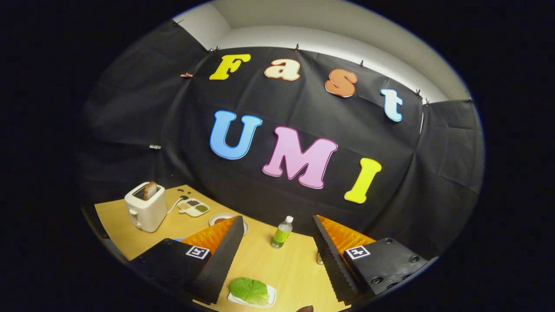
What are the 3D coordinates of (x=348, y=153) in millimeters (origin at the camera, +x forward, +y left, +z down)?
(713, -361, -54)

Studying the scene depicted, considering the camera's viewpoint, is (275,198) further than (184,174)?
No

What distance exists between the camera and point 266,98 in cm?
75.0

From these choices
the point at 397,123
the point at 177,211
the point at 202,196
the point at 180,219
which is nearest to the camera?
the point at 180,219

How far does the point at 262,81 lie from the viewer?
744mm

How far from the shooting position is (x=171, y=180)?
943 millimetres

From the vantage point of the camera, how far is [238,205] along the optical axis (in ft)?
2.750

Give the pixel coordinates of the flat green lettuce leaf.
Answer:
(249, 290)

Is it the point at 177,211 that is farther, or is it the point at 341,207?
the point at 341,207

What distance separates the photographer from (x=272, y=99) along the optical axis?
2.447ft

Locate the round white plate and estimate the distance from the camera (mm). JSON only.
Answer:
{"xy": [215, 218], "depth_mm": 624}

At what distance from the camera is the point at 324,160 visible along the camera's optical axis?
0.732m

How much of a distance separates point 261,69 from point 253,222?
108.7 centimetres

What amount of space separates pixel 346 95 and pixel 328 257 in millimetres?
877

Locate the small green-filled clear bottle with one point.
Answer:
(282, 232)

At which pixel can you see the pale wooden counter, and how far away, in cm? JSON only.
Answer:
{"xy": [264, 259], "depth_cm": 44.9}

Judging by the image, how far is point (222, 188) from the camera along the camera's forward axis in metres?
0.847

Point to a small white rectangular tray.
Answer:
(272, 297)

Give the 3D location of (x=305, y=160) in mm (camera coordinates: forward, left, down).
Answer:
(747, -125, -8)

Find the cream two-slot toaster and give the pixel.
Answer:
[145,208]

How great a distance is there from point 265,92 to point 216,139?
453 millimetres

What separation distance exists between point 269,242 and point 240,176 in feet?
1.509

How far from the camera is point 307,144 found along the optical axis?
0.740 meters
